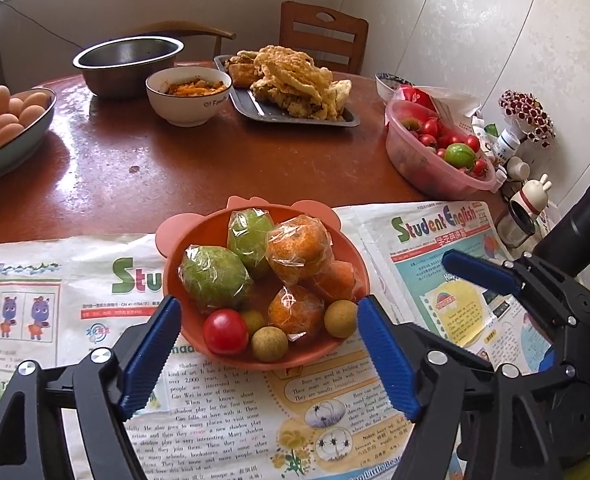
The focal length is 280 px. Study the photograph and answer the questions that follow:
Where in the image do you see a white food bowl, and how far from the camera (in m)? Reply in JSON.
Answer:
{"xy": [188, 96], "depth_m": 0.267}

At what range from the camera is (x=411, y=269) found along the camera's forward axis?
27.6 cm

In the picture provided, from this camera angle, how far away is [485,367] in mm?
90

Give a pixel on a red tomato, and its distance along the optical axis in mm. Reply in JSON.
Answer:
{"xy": [225, 331], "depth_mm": 153}

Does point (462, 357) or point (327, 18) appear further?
point (327, 18)

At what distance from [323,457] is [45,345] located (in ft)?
0.698

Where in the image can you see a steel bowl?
(129,62)

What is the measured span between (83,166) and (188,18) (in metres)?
0.963

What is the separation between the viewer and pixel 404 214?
1.026 ft

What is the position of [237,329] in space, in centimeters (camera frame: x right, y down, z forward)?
(-3.3, 5.3, 15.7)

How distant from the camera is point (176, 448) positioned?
0.129 m

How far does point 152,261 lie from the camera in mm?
200

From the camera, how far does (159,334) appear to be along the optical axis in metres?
0.086

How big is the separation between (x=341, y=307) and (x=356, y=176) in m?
0.215

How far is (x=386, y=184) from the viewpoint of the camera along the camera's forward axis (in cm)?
35.8

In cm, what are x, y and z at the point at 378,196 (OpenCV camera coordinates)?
(10.4, -5.3, 33.7)

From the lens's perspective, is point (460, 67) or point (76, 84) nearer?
point (76, 84)

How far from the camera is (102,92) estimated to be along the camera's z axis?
30.0 cm

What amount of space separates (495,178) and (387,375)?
0.396m

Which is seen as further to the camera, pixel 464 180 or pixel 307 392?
pixel 464 180

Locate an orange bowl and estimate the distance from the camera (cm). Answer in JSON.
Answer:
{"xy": [195, 240], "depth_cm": 20.3}
